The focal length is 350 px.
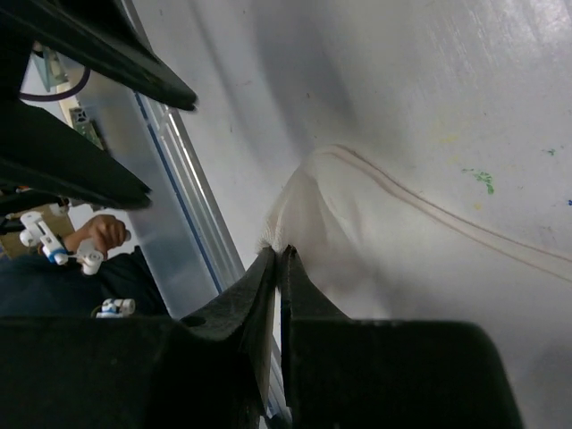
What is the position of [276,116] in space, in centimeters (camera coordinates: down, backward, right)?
(-4.7, -17.2, -0.8)

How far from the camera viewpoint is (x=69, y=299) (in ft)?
2.91

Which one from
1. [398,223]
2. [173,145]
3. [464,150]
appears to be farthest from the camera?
[173,145]

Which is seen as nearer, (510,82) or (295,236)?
(510,82)

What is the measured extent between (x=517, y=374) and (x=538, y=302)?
30 millimetres

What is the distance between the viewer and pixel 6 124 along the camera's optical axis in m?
0.10

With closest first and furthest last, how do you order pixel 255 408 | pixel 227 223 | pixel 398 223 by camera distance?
1. pixel 255 408
2. pixel 398 223
3. pixel 227 223

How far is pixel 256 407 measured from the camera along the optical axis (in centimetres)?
7.5

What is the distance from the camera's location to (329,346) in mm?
32

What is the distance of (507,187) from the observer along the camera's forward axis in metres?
0.10

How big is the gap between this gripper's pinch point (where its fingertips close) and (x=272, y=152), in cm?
6.3

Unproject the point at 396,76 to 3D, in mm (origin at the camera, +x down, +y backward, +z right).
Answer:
(-43, -110, 33)

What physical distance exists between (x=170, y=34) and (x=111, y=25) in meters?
0.15

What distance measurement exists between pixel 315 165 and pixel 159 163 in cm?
26.1

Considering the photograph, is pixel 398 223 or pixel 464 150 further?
pixel 398 223

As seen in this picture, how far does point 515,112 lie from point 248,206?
0.571 ft

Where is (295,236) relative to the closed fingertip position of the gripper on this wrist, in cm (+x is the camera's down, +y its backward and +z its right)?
(-0.8, -0.1, 0.6)

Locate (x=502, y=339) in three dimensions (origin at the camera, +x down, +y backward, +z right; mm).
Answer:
(41, -112, 68)

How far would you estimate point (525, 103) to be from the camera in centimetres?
8.4

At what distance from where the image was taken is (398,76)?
11.0 centimetres

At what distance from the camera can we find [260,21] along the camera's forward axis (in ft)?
0.51

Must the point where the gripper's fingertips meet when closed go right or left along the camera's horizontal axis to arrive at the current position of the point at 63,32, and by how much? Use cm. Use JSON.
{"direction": "left", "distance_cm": 4.6}

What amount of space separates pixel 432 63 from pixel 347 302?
0.362ft

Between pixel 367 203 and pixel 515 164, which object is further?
pixel 367 203

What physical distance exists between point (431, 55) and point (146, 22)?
0.25 metres

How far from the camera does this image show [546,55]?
0.255ft

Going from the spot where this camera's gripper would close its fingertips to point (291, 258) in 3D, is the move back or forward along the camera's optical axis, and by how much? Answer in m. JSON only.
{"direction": "back", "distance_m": 0.021}
